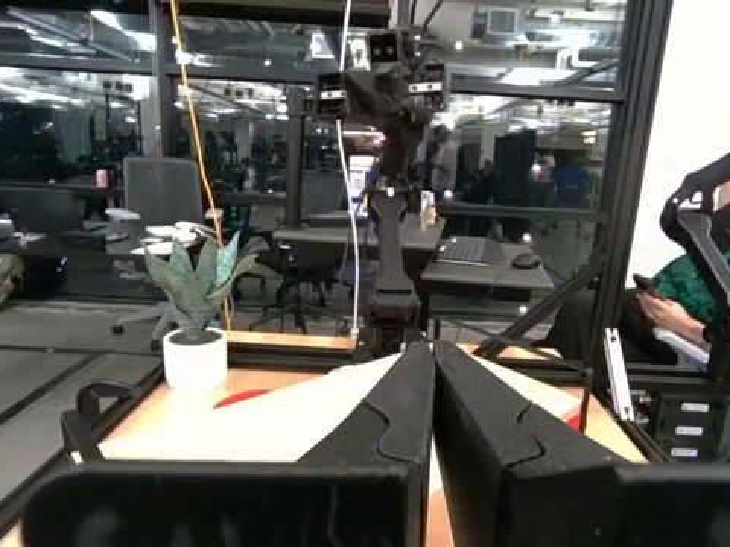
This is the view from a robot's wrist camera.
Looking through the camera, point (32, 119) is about 12.2 ft away.
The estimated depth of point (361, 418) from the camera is 0.2 ft.
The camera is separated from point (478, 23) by 11.6 ft.
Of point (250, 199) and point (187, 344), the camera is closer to point (187, 344).
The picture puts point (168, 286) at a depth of 2.6 ft.
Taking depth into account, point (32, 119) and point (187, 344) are 12.6 ft apart.
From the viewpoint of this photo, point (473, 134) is 11.4 ft away.
